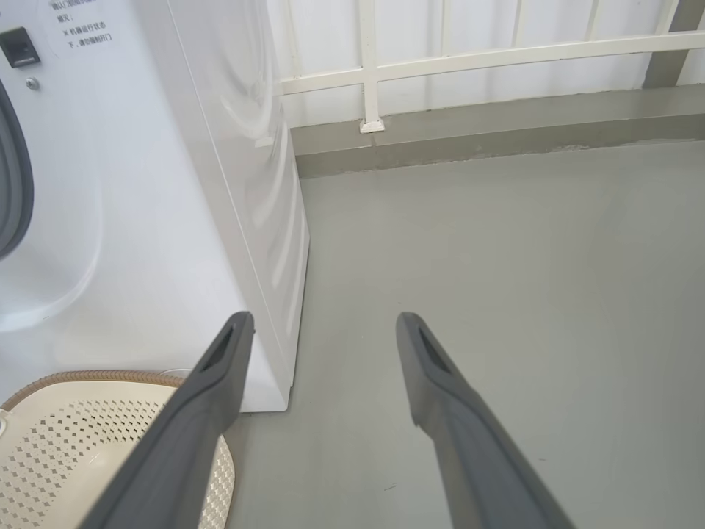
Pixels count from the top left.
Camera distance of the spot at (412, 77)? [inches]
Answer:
42.2 inches
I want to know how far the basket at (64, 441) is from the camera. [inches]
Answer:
15.7 inches
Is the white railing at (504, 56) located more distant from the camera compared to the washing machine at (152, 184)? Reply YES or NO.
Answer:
YES
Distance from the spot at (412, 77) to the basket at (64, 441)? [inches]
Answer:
44.4 inches
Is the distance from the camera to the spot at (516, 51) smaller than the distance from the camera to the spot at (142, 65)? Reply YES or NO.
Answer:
NO
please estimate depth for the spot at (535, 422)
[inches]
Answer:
17.2 inches
